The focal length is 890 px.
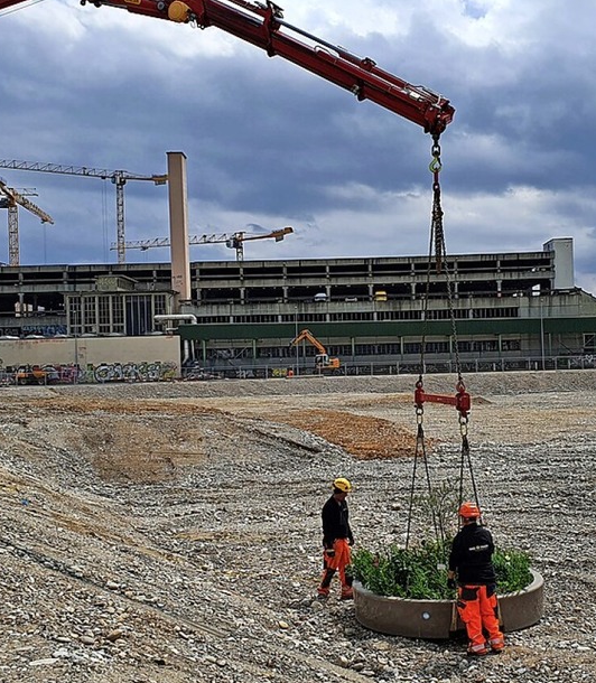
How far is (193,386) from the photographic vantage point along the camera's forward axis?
205 ft

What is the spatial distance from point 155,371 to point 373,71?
6637 cm

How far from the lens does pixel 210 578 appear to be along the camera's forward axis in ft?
44.4

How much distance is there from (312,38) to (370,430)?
72.3ft

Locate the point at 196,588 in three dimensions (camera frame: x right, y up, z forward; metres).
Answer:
(-1.42, -3.47, 12.49)

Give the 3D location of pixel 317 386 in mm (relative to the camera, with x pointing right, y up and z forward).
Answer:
(1418, -3288, 64379)

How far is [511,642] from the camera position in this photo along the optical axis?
10.0 metres

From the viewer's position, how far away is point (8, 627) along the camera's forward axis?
8822mm

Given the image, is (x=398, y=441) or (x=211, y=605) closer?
(x=211, y=605)

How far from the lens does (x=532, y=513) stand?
61.2 feet

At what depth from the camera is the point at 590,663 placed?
927 centimetres

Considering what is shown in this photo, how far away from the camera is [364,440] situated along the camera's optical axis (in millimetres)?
31136

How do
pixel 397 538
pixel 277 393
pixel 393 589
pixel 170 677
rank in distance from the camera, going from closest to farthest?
pixel 170 677, pixel 393 589, pixel 397 538, pixel 277 393

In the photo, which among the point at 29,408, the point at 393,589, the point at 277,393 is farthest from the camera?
the point at 277,393

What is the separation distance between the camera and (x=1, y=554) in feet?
37.5

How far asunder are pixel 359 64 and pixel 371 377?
56231 millimetres

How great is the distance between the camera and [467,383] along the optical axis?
63.3m

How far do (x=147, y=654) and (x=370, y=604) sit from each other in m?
3.05

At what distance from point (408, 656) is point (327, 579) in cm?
256

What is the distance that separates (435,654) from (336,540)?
2605 mm

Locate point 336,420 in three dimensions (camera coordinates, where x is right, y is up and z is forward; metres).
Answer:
(1.63, -3.34, 37.66)

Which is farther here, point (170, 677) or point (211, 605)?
point (211, 605)

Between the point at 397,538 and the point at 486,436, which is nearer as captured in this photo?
the point at 397,538
